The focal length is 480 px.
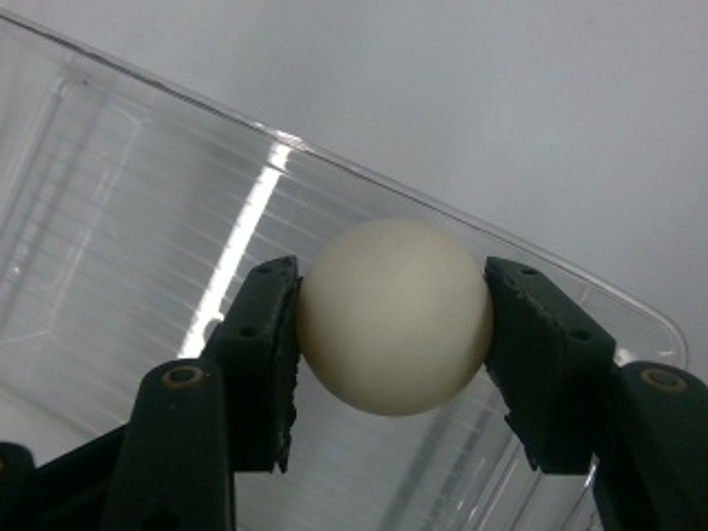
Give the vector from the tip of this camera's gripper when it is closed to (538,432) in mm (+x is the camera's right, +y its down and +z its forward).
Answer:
(17, 17, -45)

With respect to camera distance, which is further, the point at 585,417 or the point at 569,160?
the point at 569,160

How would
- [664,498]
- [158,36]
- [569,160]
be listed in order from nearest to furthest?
[664,498]
[569,160]
[158,36]

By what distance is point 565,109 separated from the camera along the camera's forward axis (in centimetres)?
19.1

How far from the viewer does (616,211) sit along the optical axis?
7.44 inches

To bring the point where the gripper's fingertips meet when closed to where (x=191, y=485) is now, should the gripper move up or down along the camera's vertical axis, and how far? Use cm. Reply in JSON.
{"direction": "down", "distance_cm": 1.7}

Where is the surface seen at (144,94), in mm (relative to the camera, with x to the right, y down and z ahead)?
(-96, -78, 216)

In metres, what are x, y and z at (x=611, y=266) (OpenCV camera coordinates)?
(0.101, 0.000, 0.189)

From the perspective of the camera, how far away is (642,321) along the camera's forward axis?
0.617ft

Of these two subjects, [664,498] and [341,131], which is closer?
[664,498]

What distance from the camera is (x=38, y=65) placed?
0.224 m

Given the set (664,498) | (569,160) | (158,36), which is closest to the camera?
(664,498)

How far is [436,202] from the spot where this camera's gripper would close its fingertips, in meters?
0.095

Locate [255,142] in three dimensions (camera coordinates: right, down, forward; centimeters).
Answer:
(-4.3, -5.4, 20.9)

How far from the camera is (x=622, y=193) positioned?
188mm

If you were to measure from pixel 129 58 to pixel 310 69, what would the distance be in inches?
3.42

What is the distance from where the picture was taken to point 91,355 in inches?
8.65

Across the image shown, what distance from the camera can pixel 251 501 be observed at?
210 mm

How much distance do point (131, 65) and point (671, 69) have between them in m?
0.229

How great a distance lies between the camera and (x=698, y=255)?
18.5cm

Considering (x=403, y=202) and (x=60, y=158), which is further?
(x=60, y=158)

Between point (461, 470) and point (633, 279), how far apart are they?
0.337 feet

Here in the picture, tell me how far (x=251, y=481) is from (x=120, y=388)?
0.073 metres

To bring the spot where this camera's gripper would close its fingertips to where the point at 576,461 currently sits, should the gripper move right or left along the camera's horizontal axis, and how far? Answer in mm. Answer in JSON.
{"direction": "right", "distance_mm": 22}

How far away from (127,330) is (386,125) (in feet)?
0.485

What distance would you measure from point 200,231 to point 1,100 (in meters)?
0.122

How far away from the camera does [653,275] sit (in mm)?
187
